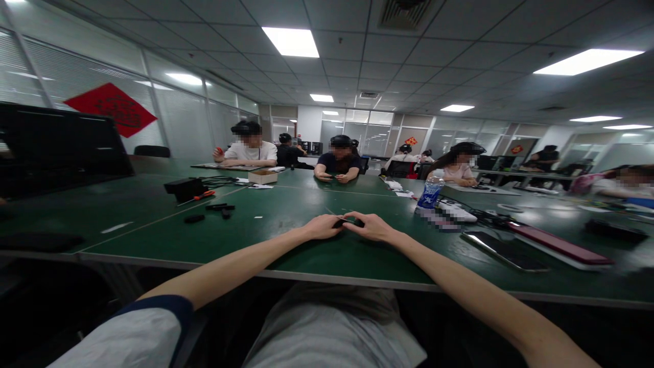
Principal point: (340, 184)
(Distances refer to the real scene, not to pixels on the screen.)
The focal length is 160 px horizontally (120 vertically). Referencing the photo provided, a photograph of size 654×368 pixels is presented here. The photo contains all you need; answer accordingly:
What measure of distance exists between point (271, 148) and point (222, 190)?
0.940 m

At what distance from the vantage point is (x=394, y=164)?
2.642 m

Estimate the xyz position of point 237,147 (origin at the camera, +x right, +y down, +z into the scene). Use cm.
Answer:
(-101.7, -49.2, 157.5)

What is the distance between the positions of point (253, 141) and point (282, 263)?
1.474 meters

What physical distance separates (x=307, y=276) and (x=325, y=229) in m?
0.125

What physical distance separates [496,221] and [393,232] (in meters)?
0.540

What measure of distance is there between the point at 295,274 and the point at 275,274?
0.120ft

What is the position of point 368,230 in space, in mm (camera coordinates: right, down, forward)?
(70, 147, 386)

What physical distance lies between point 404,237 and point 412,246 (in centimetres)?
3.1

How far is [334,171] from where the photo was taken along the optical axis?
4.606ft

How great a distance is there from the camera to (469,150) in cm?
134.2

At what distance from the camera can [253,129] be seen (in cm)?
137.1

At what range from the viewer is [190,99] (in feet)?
11.324

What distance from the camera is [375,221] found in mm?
396

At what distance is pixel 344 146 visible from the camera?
120.9 cm

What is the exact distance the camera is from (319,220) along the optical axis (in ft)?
1.307

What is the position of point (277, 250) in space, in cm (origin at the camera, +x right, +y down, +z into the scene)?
(-12.2, 17.2, 31.4)

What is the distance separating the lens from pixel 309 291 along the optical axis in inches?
16.85
